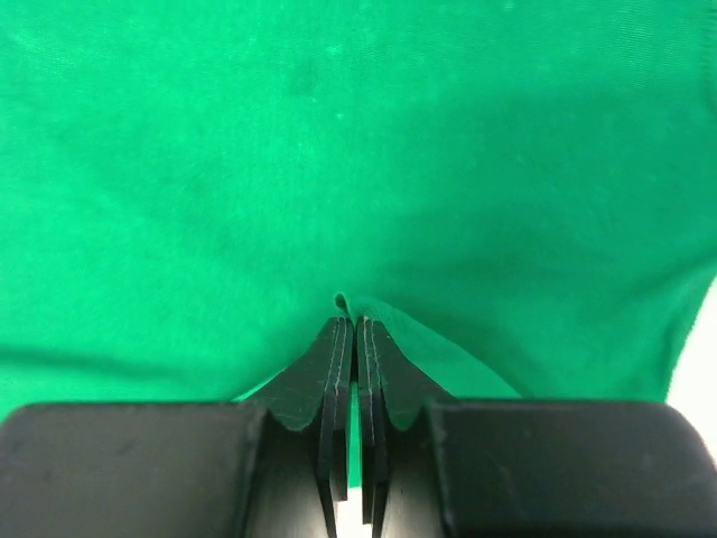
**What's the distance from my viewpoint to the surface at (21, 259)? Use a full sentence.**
In camera coordinates, the surface at (21, 259) has a depth of 21.7 centimeters.

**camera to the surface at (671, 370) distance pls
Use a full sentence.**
Along the camera's viewing axis, the surface at (671, 370) is 19.9 centimeters out.

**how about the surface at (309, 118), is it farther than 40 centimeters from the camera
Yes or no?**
no

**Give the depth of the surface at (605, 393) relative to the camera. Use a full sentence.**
Seen from the camera, the surface at (605, 393) lies at a depth of 20.8 centimeters.

